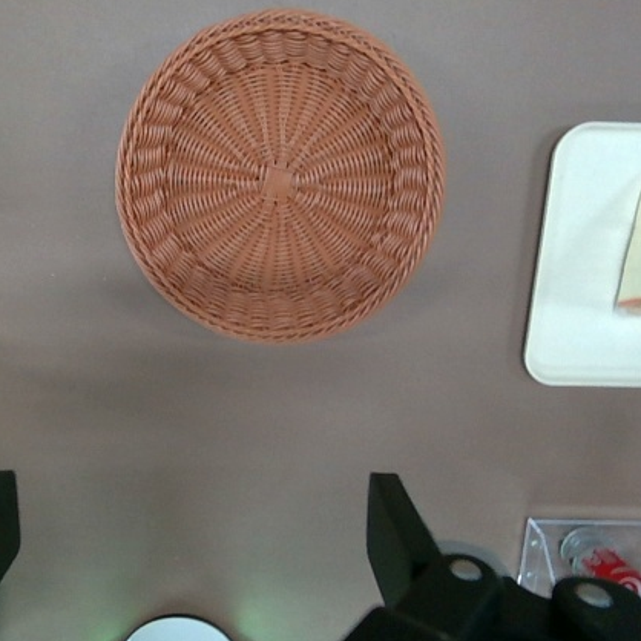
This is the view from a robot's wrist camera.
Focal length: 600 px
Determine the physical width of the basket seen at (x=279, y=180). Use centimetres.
28.8 centimetres
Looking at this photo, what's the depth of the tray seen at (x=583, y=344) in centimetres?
61.7 centimetres
